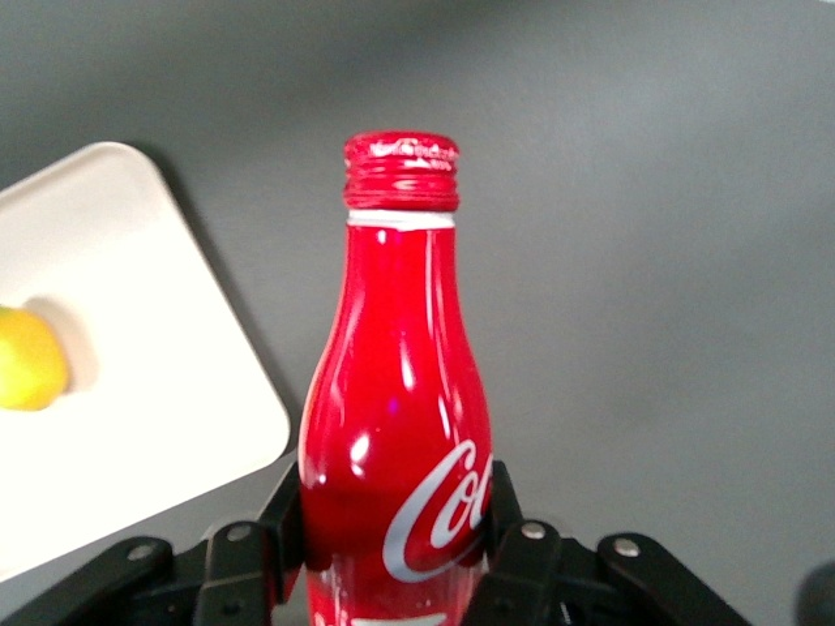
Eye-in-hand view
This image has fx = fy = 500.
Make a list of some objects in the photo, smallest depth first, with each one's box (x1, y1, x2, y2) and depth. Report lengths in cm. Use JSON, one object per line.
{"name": "yellow lemon", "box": [0, 306, 69, 411], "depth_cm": 35.7}
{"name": "white tray", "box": [0, 143, 288, 580], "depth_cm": 39.7}

